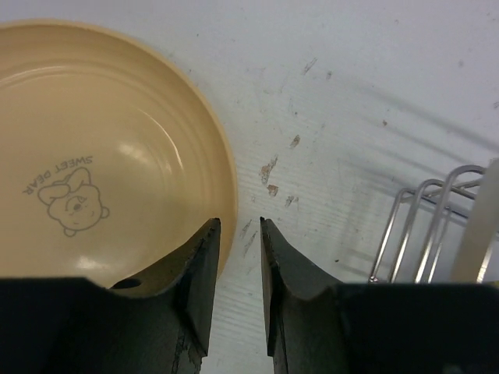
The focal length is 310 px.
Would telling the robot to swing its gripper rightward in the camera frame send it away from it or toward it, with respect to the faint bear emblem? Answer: away from it
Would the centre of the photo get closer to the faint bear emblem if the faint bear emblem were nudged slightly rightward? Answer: yes
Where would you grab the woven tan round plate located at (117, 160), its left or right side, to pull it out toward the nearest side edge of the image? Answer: left
